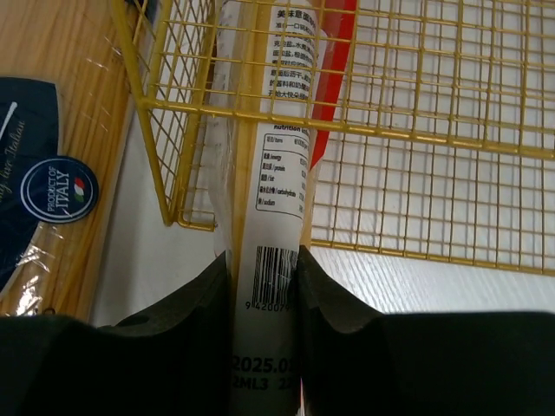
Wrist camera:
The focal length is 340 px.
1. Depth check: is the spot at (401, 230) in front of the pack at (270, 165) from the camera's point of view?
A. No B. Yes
A. No
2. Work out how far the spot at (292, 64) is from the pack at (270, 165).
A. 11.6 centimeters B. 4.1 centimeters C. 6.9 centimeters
B. 4.1 centimeters
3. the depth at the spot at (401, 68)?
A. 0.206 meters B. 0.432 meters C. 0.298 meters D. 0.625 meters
A. 0.206 meters
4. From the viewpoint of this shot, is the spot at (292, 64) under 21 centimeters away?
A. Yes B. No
A. Yes
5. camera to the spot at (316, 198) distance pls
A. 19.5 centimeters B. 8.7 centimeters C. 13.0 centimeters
A. 19.5 centimeters
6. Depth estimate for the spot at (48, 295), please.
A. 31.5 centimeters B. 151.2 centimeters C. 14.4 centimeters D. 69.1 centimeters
C. 14.4 centimeters
